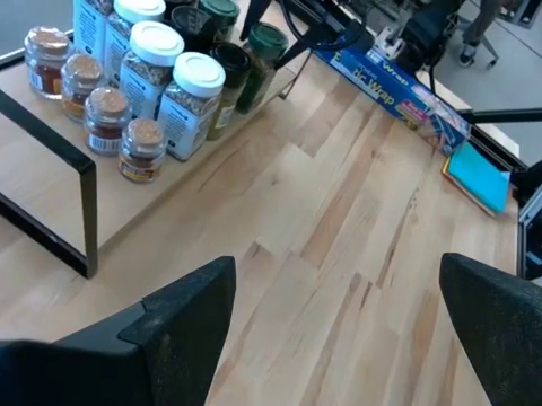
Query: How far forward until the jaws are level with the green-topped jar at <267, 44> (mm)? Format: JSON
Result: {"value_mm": 329}
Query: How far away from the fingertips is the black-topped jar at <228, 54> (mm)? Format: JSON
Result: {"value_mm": 314}
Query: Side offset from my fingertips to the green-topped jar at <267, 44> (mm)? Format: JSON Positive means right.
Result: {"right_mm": -47}
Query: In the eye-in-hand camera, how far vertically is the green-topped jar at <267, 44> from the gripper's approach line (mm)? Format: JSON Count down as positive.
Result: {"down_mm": -85}
